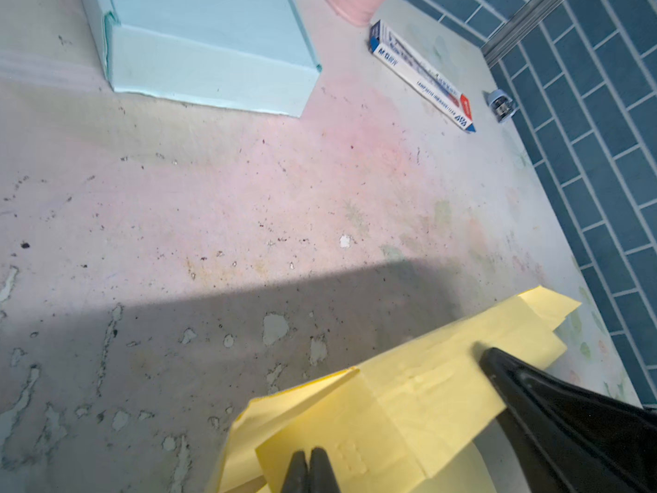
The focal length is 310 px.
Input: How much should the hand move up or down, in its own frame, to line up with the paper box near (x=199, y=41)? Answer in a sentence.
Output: The gripper's vertical error to the paper box near (x=199, y=41), expressed in its own frame, is 127 millimeters up.
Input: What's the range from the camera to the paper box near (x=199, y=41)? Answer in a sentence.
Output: The distance from the camera to the paper box near (x=199, y=41) comes out to 197 millimeters.
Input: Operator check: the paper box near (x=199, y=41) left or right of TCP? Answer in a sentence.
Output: Relative to the end effector, the paper box near (x=199, y=41) falls on the left.
